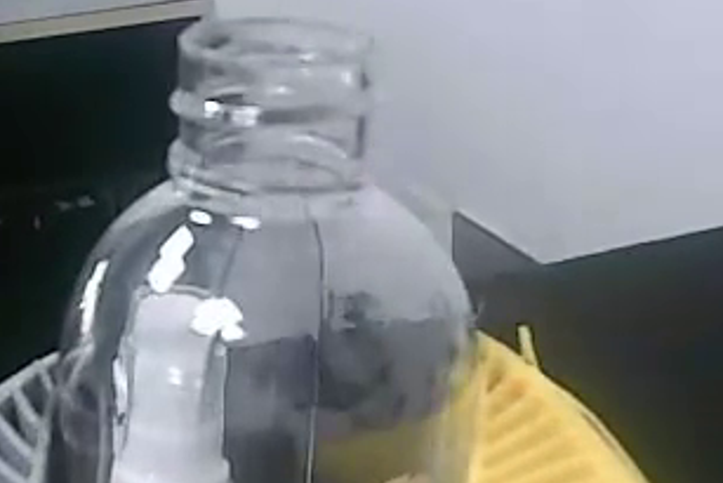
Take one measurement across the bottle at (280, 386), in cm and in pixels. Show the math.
Physical size: about 4.1 cm
Edges: (60, 386), (472, 386)
Size in the image = 472 - 60 = 412 px
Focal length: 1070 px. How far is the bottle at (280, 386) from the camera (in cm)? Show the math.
Distance = focal length * physical size / size in the image = 1070 * 4.1 / 412 = 10.6 cm
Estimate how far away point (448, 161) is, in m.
1.587
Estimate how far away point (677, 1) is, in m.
1.055
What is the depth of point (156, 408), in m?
0.101
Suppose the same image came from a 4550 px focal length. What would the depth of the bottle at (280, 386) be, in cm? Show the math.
Distance = focal length * physical size / size in the image = 4550 * 4.1 / 412 = 45.3 cm
